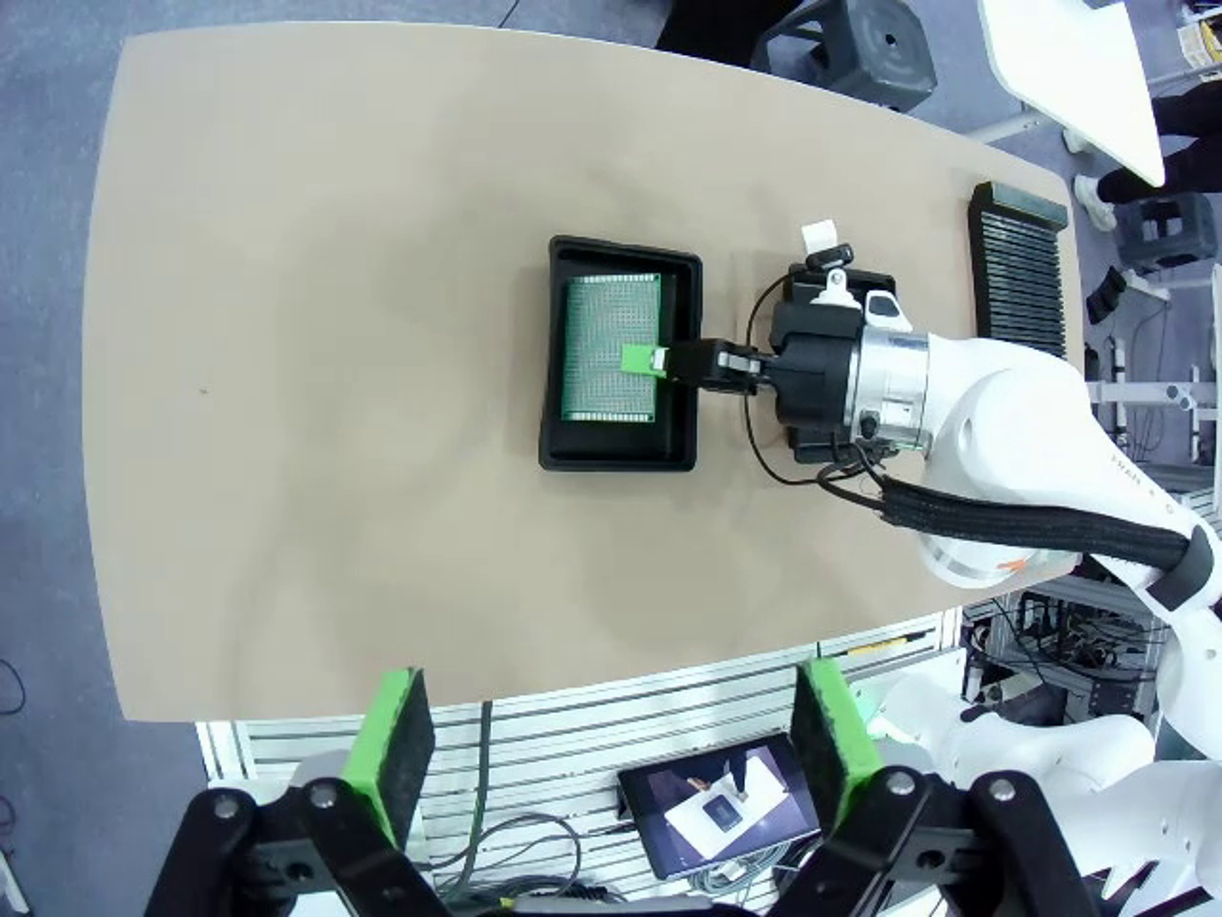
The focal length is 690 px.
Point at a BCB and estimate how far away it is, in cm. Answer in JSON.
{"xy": [608, 342], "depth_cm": 58.5}
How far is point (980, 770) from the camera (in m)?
0.724
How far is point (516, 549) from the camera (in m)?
0.574
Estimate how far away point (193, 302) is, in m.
0.461
